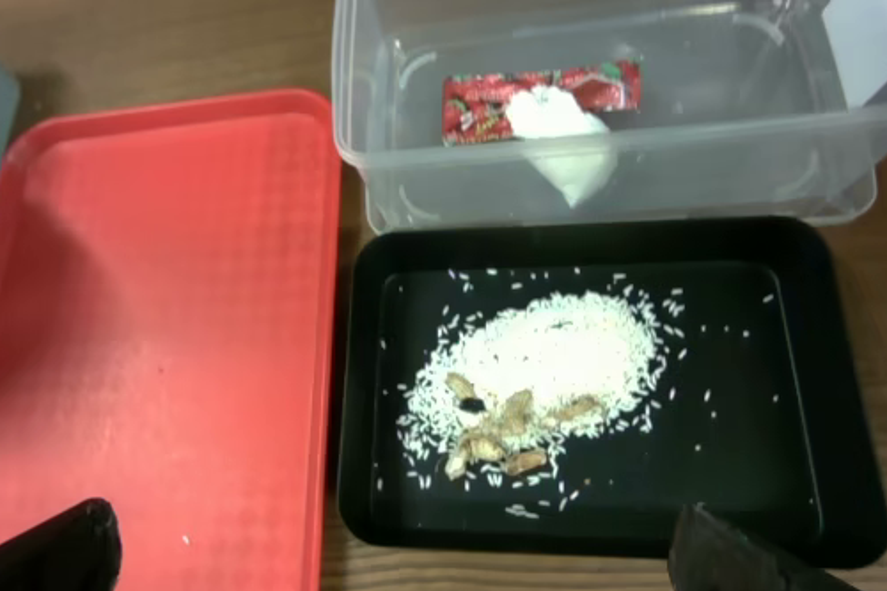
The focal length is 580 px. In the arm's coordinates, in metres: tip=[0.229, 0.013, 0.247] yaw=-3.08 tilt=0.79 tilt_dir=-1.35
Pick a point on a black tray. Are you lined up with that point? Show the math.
Black tray: at (779, 472)
Spot straight below the gripper: (462, 529)
Gap right in the image: about 0.175 m
Gap up in the image: about 0.030 m
Image right, in the arm's axes = (cos(yaw), sin(yaw)) = (cos(-3.08), sin(-3.08)) = (-0.998, -0.062)
Image up, in the arm's axes = (-sin(yaw), cos(yaw)) = (0.062, -0.998)
Move = gap right * image right + gap up * image up = 0.175 * (-0.998, -0.062) + 0.030 * (0.062, -0.998) = (-0.173, -0.041) m
Goal = tip + move = (0.229, 0.013) + (-0.173, -0.041) = (0.056, -0.028) m
Length of the move = sqrt((-0.173)^2 + (-0.041)^2) = 0.178 m
Lined up (within 0.02 m)? 0.178 >= 0.02, so no
